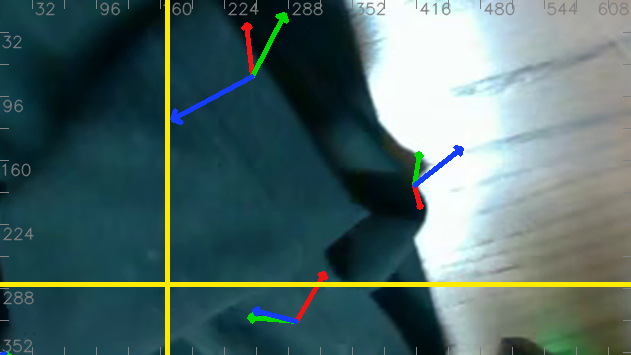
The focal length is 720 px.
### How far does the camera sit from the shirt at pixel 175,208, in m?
0.156

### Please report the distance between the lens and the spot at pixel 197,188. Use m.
0.154

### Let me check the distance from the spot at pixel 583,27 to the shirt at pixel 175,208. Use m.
0.095

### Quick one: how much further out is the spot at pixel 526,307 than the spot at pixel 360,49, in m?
0.039

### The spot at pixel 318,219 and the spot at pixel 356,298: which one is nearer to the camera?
spot at pixel 318,219

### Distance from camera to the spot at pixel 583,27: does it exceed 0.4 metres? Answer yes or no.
no

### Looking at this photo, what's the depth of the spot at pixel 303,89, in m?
0.160

